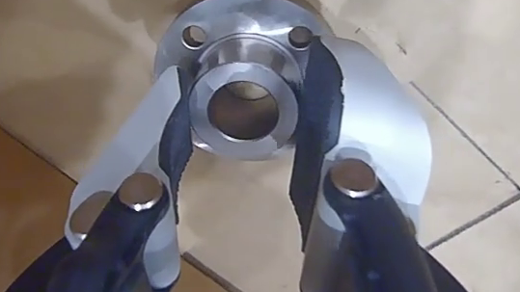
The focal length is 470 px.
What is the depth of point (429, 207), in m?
0.160
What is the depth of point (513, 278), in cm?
17.1
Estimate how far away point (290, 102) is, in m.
0.119
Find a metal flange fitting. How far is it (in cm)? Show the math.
Pixel: (241, 47)
Edge pixels: (159, 46), (298, 90)
Size in the image = sqrt((298 - 159)**2 + (90 - 46)**2) = 146 px
Actual size ~ 4.0 cm
Depth = focal length * actual size / size in the image = 470 * 4.0 / 146 = 12.9 cm
